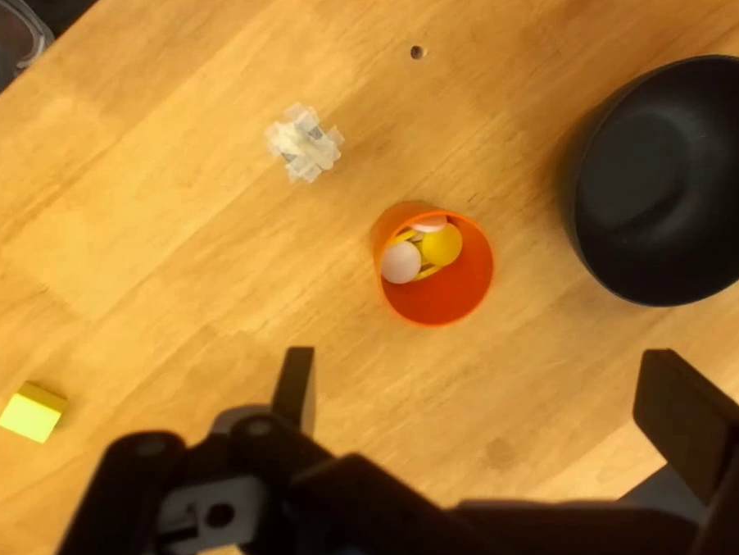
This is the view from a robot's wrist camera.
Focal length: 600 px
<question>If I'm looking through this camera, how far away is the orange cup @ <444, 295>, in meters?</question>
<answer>That's 0.412 m.</answer>
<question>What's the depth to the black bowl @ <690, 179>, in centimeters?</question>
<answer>46.3 cm from the camera.</answer>
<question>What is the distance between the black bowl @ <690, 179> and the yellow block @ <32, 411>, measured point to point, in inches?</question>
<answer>It comes to 20.6 in.</answer>
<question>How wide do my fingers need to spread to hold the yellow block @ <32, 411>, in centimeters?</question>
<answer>roughly 3.7 cm</answer>
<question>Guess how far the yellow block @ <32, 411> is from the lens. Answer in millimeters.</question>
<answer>Approximately 438 mm.</answer>
